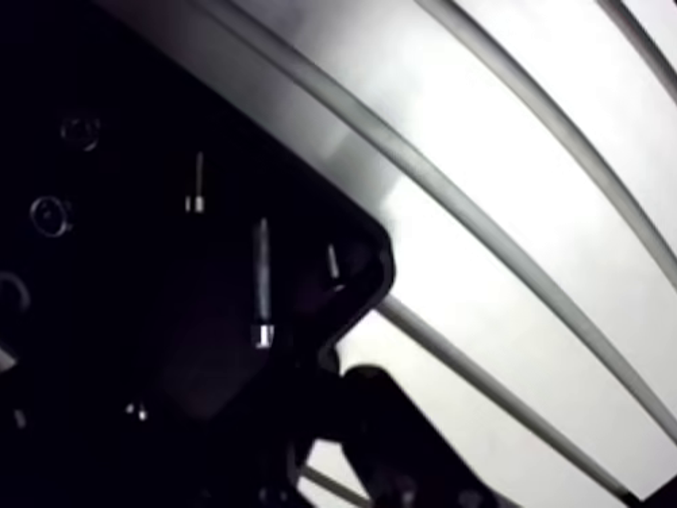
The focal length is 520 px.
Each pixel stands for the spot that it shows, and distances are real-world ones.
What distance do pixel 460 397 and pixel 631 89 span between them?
15.4 cm

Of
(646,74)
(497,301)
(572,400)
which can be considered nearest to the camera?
(646,74)

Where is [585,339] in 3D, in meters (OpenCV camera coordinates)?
(0.116, 0.039, 0.220)

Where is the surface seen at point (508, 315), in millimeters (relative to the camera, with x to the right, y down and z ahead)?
(72, 26, 211)

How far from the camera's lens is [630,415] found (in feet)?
0.77

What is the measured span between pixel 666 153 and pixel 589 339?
0.304 ft

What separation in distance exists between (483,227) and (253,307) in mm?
97

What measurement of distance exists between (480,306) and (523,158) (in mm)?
63

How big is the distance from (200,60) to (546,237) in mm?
148

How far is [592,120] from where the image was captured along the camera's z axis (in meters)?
0.18

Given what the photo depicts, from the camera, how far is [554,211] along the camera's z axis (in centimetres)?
19.2

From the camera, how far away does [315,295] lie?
7.93 inches

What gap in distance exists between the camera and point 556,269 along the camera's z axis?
0.661 feet

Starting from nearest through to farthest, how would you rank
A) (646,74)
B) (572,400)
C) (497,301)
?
(646,74) < (497,301) < (572,400)

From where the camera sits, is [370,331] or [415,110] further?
[370,331]

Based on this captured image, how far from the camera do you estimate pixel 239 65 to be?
174mm

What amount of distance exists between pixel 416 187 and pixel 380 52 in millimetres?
51

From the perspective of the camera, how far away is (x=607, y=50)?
6.49 inches

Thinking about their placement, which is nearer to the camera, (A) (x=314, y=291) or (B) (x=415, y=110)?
(B) (x=415, y=110)

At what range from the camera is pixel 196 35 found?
0.557ft

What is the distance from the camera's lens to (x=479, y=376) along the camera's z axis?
22.9 centimetres

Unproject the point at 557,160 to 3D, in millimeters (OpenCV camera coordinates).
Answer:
(84, -36, 183)

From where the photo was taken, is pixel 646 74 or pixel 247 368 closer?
pixel 646 74
